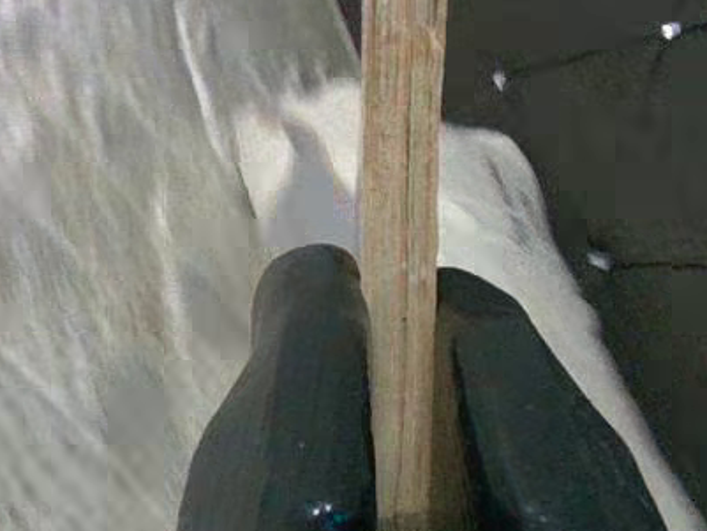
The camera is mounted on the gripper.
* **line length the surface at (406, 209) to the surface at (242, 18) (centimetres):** 97
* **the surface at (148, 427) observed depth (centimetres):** 49
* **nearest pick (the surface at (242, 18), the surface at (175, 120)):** surface at (175, 120)
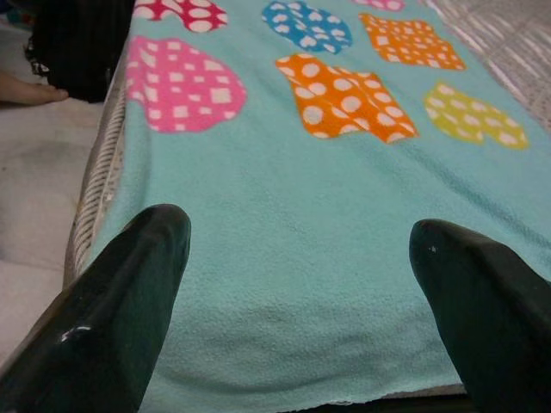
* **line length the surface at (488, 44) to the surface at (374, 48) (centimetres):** 27
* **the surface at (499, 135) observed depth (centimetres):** 39
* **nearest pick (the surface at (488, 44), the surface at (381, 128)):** surface at (381, 128)
